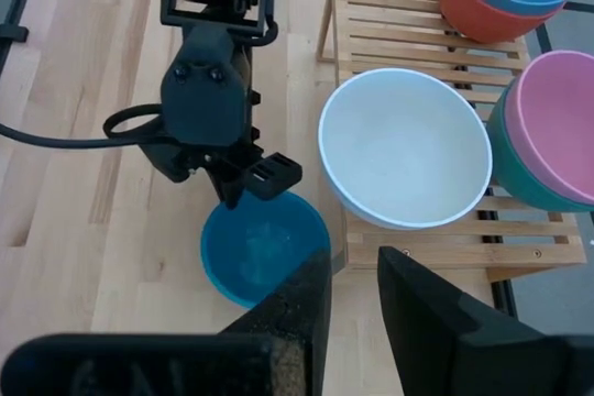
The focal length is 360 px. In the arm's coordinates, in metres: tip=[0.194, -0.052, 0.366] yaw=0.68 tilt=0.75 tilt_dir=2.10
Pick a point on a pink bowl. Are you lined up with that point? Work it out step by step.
Pink bowl: at (584, 132)
Going straight down, the gripper lands at: (289, 323)
Gap right in the picture ≈ 0.278 m
Gap up in the picture ≈ 0.171 m
Picture right, in the arm's axes = (cos(yaw), sin(yaw)) = (cos(0.68), sin(0.68)) = (0.778, 0.629)
Picture up, in the arm's axes = (-sin(yaw), cos(yaw)) = (-0.629, 0.778)
Move = gap right × picture right + gap up × picture up = 0.278 × (0.778, 0.629) + 0.171 × (-0.629, 0.778) = (0.109, 0.308) m
Target = tip + move = (0.194, -0.052) + (0.109, 0.308) = (0.303, 0.256) m
Length of the move = √(0.109² + 0.308²) = 0.327 m
Lined up (within 0.02 m)? 0.327 ≥ 0.02, so no
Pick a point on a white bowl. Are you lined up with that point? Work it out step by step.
White bowl: at (403, 136)
Going straight down, the gripper lands at: (289, 323)
Gap right in the picture ≈ 0.096 m
Gap up in the picture ≈ 0.163 m
Picture right, in the arm's axes = (cos(yaw), sin(yaw)) = (cos(0.68), sin(0.68)) = (0.778, 0.629)
Picture up, in the arm's axes = (-sin(yaw), cos(yaw)) = (-0.629, 0.778)
Move = gap right × picture right + gap up × picture up = 0.096 × (0.778, 0.629) + 0.163 × (-0.629, 0.778) = (-0.028, 0.187) m
Target = tip + move = (0.194, -0.052) + (-0.028, 0.187) = (0.166, 0.135) m
Length of the move = √((-0.028)² + 0.187²) = 0.189 m
Lined up (within 0.02 m)? 0.189 ≥ 0.02, so no
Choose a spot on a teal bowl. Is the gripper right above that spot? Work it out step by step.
Teal bowl: at (513, 175)
Going straight down, the gripper lands at: (289, 323)
Gap right in the picture ≈ 0.184 m
Gap up in the picture ≈ 0.115 m
Picture right, in the arm's axes = (cos(yaw), sin(yaw)) = (cos(0.68), sin(0.68)) = (0.778, 0.629)
Picture up, in the arm's axes = (-sin(yaw), cos(yaw)) = (-0.629, 0.778)
Move = gap right × picture right + gap up × picture up = 0.184 × (0.778, 0.629) + 0.115 × (-0.629, 0.778) = (0.071, 0.205) m
Target = tip + move = (0.194, -0.052) + (0.071, 0.205) = (0.265, 0.153) m
Length of the move = √(0.071² + 0.205²) = 0.217 m
Lined up (within 0.02 m)? 0.217 ≥ 0.02, so no
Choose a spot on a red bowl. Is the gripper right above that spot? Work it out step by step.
Red bowl: at (488, 25)
Going straight down, the gripper lands at: (289, 323)
Gap right in the picture ≈ 0.199 m
Gap up in the picture ≈ 0.301 m
Picture right, in the arm's axes = (cos(yaw), sin(yaw)) = (cos(0.68), sin(0.68)) = (0.778, 0.629)
Picture up, in the arm's axes = (-sin(yaw), cos(yaw)) = (-0.629, 0.778)
Move = gap right × picture right + gap up × picture up = 0.199 × (0.778, 0.629) + 0.301 × (-0.629, 0.778) = (-0.035, 0.359) m
Target = tip + move = (0.194, -0.052) + (-0.035, 0.359) = (0.159, 0.307) m
Length of the move = √((-0.035)² + 0.359²) = 0.361 m
Lined up (within 0.02 m)? 0.361 ≥ 0.02, so no
